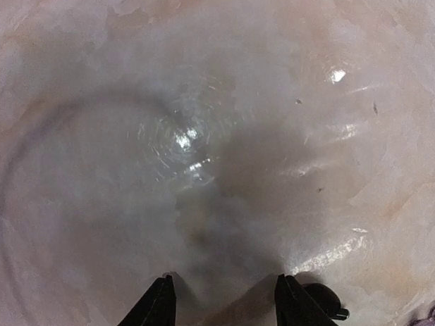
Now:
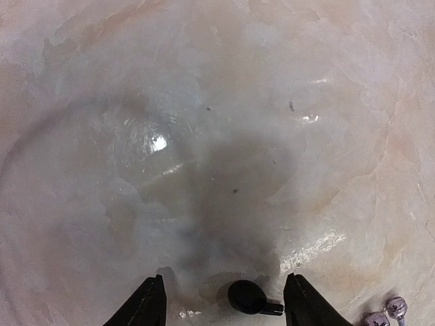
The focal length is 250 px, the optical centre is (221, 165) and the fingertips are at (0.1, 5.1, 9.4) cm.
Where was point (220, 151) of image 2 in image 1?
[309, 146]
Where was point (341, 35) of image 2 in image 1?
[415, 43]
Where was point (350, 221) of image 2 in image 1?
[414, 227]
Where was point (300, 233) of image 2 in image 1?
[373, 236]
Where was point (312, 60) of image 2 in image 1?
[392, 64]
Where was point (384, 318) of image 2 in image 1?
[431, 325]
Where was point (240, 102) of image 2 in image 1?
[329, 98]
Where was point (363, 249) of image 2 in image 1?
[422, 256]
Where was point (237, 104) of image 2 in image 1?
[326, 100]
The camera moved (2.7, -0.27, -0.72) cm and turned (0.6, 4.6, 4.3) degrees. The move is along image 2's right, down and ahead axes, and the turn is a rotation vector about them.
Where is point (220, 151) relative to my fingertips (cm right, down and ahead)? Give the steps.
Same point in image 1: (309, 146)
Lens distortion: small
With the camera's turn undone = (309, 146) rotated by (-0.6, -4.6, -4.3) degrees = (285, 143)
Disparity in x = 285 - 220 = 65 px
Pixels from centre = 285 - 221 = 64 px
Depth = (focal length · move right - pixels from centre · move ahead) / disparity = (250 · 2.7 - 64 · (-0.72)) / 65 = (675 - (-46.08)) / 65 = 721.08 / 65 = 11.1 cm
Right of the camera = (x - centre x) · depth / focal length = (220 - 221) · 11.1 / 250 = 0.0 cm
Down from the camera = (y - centre y) · depth / focal length = (151 - 165) · 11.1 / 250 = -0.6 cm
From the fingertips = (right, down, depth) - fingertips = (0.0, -0.6, 11.1) - (0.1, 5.1, 9.4) = (-0.1, -5.7, 1.7) cm
Is that point where the fingertips would close? no
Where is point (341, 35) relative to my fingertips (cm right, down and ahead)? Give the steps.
Same point in image 1: (415, 43)
Lens distortion: too large to triangulate
Depth ≈ 10.9 cm
Right of the camera ≈ 6.4 cm
Down from the camera ≈ -6.9 cm
From the fingertips = (right, down, depth) - fingertips = (6.4, -6.9, 10.9) - (0.1, 5.1, 9.4) = (6.3, -12.0, 1.5) cm
Is that point where the fingertips would close? no
